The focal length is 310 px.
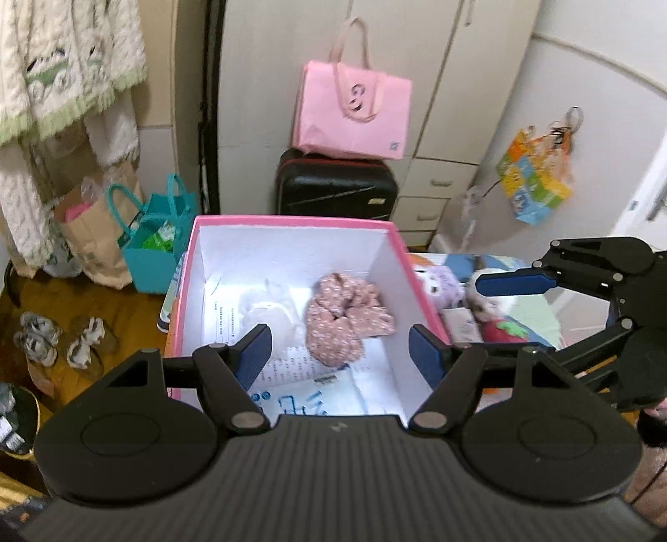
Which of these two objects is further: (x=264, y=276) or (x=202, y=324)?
(x=264, y=276)

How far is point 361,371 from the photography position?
31.1 cm

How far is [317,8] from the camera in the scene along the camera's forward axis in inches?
25.06

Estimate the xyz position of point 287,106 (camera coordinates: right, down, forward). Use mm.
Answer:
(-146, -450, 837)

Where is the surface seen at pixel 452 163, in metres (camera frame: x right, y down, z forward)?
(0.462, -0.378, 1.143)

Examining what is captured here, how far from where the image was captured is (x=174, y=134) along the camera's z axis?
896 mm

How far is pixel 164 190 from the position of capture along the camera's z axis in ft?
3.30

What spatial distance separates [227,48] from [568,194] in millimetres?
1070

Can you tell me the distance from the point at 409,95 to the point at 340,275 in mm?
701

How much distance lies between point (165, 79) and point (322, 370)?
96.8 cm

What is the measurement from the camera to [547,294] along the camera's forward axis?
0.85 meters

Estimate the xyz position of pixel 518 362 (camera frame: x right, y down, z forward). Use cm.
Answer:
(5.5, 3.2, 8.0)

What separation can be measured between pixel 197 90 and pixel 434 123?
867mm

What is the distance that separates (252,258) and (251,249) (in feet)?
0.05

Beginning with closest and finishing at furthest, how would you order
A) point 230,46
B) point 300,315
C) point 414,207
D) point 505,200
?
1. point 300,315
2. point 230,46
3. point 505,200
4. point 414,207

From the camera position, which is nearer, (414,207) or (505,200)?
(505,200)

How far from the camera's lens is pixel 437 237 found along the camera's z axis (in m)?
1.39

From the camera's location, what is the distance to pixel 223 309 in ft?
1.07

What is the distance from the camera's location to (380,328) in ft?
1.01

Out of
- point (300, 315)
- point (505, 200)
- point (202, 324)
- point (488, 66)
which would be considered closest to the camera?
point (202, 324)

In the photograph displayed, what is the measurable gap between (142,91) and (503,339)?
3.713 ft

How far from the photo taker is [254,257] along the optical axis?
322 mm

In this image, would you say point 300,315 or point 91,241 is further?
point 91,241
